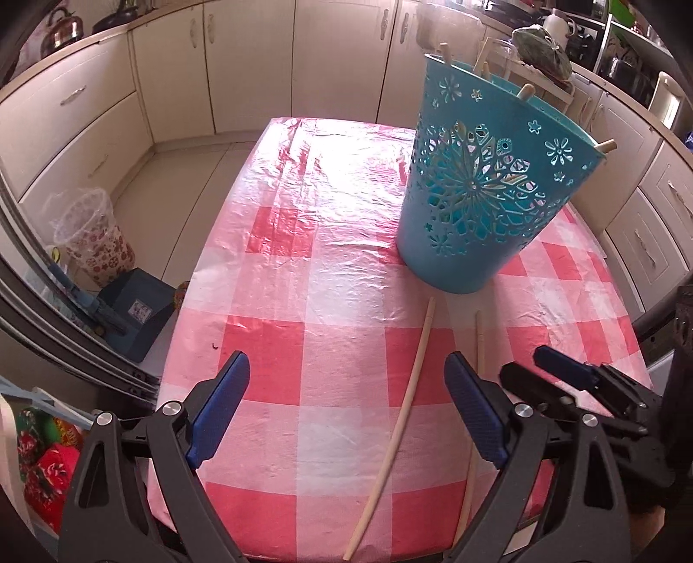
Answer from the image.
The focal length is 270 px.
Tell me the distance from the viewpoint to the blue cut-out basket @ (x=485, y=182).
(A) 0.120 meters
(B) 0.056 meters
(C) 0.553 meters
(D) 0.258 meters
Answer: A
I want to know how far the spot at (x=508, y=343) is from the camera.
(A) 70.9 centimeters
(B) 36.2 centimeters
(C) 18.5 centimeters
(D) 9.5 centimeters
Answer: C
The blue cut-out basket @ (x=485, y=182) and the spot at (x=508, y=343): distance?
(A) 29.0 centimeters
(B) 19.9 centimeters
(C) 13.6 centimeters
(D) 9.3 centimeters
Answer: C
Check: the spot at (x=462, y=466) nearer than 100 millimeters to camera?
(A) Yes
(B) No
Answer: B
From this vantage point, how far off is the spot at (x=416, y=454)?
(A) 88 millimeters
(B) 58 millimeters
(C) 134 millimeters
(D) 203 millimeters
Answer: C
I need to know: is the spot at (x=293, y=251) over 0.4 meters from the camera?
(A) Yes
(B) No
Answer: B
